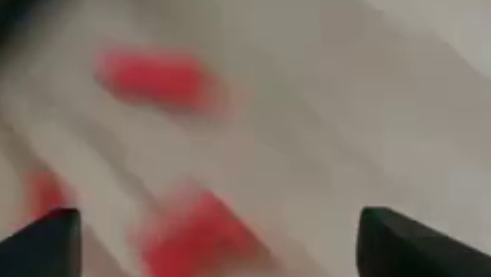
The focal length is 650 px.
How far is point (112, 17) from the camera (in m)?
0.528
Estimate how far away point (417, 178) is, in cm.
35.4
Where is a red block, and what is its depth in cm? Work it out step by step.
Position in the image: (164, 77)
Endpoints: (152, 102), (162, 53)
Apparent size = sqrt((162 - 152)^2 + (102 - 53)^2) = 50 px
Actual size ≈ 3.6 cm
Distance from the camera = focal length * actual size / apparent size = 650 * 3.6 / 50 = 46.8 cm
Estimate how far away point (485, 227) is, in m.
0.327
